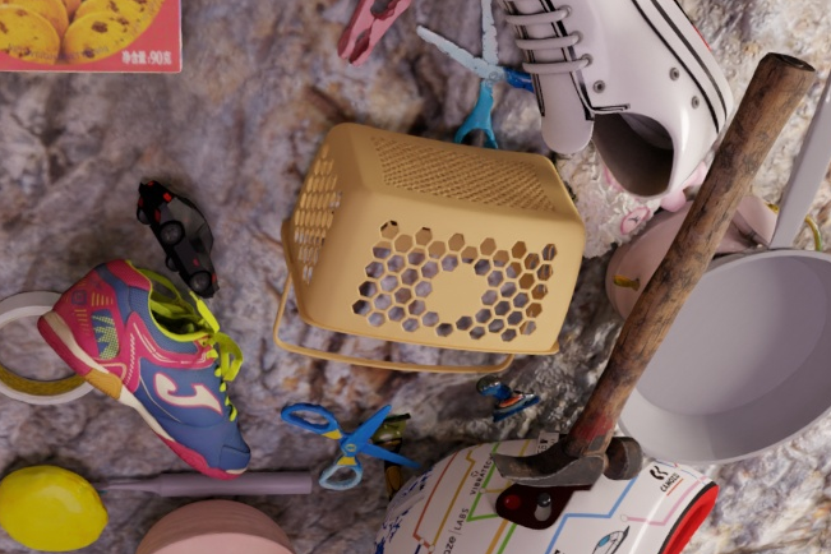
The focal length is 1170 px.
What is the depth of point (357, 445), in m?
0.960
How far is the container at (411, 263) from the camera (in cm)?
79.8
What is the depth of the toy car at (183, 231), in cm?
80.2
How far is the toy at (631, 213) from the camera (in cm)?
82.7
